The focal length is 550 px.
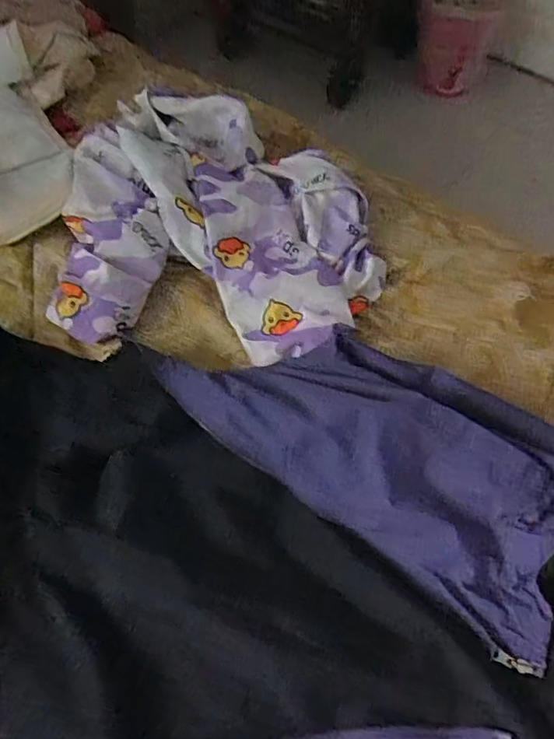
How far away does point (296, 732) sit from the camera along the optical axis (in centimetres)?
45.2

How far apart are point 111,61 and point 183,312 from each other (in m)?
0.581

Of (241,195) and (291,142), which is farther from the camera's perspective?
(291,142)

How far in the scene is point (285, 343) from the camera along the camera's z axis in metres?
0.629

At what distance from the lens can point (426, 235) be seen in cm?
75.8

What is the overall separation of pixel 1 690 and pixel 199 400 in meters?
0.299

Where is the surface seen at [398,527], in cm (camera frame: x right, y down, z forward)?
(11.6, 15.1, 52.4)

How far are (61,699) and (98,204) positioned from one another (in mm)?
552

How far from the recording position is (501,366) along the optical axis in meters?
0.657

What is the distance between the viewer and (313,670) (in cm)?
47.2

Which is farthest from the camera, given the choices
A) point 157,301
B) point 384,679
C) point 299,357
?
point 157,301

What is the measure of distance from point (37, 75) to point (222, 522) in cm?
79.2

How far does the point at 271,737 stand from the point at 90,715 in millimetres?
148

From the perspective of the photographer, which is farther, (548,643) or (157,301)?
(157,301)

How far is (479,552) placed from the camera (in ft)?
1.693

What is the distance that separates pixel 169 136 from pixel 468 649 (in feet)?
2.325

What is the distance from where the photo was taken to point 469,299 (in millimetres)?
694

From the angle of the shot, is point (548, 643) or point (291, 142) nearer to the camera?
point (548, 643)

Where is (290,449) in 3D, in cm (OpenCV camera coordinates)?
(1.3, 7.8, 53.7)

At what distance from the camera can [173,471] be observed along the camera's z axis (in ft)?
1.834

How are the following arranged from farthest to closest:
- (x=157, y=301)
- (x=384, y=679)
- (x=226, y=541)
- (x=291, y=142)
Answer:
(x=291, y=142)
(x=157, y=301)
(x=226, y=541)
(x=384, y=679)

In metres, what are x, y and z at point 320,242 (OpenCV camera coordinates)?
(0.057, -0.164, 0.709)

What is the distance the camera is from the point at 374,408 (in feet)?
1.723
